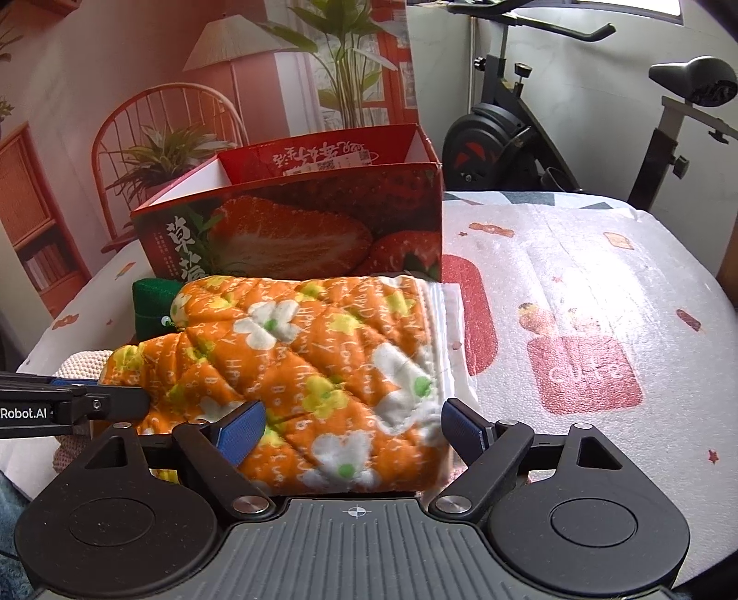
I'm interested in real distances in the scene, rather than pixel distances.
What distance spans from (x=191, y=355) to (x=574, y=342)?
0.948 ft

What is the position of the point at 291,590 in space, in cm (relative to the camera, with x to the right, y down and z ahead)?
(-0.9, 3.8, 3.7)

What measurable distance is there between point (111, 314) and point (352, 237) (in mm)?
361

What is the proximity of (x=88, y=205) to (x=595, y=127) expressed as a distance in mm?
1526

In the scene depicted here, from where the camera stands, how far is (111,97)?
534 millimetres

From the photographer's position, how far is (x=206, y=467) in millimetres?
69

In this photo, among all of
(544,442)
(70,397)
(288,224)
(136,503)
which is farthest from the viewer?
(288,224)

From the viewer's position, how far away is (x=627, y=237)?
1.195ft

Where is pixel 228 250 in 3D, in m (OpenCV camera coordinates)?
(-0.119, -0.069, 0.310)

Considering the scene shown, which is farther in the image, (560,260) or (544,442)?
(560,260)

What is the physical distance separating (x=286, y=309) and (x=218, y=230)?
0.511 ft

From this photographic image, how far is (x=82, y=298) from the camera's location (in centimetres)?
45.7

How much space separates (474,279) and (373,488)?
0.264 metres

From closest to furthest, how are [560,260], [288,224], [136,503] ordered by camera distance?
[136,503], [288,224], [560,260]

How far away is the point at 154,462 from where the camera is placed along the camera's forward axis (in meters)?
0.082

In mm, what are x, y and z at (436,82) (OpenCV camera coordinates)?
(333, -965, 1111)

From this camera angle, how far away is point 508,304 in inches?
11.83

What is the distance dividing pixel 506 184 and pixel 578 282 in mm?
829

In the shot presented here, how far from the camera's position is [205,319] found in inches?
7.62

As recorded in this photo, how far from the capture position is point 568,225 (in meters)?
0.405

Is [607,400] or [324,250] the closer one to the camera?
[607,400]

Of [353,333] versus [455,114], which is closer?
[353,333]

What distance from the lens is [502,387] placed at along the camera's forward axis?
0.765ft
